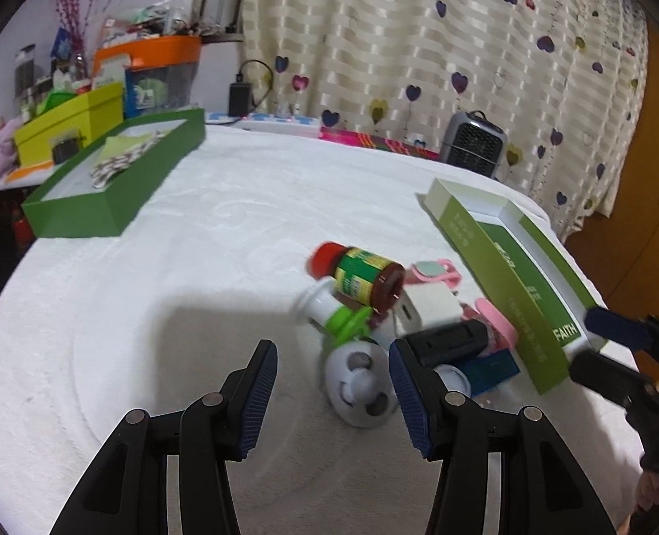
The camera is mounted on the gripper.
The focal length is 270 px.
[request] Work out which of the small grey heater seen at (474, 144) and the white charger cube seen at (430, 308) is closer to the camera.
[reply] The white charger cube.
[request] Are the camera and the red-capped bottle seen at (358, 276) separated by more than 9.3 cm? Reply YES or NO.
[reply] YES.
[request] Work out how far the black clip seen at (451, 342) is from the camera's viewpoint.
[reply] About 14.6 cm.
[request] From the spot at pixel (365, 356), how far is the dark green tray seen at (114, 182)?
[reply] About 21.4 cm.
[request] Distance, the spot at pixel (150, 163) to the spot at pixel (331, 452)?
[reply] About 27.0 cm.
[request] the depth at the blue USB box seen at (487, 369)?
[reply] About 14.1 cm.
